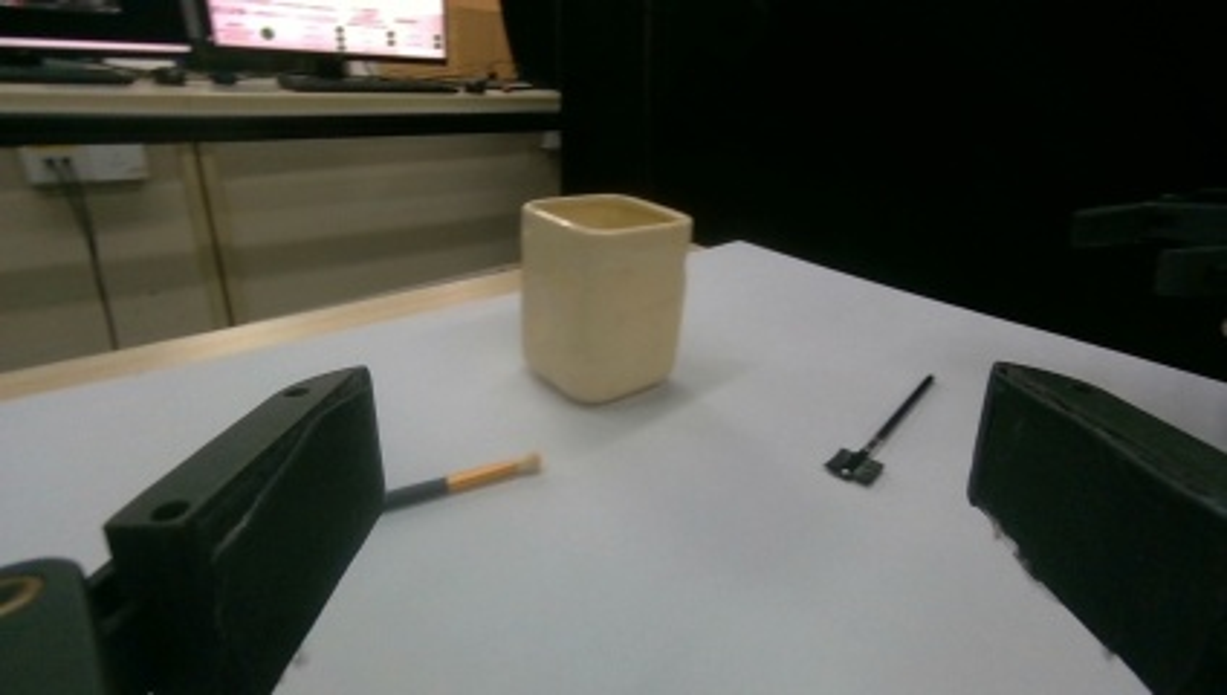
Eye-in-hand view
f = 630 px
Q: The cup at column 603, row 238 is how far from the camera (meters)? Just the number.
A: 0.333
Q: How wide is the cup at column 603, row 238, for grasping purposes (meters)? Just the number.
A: 0.099
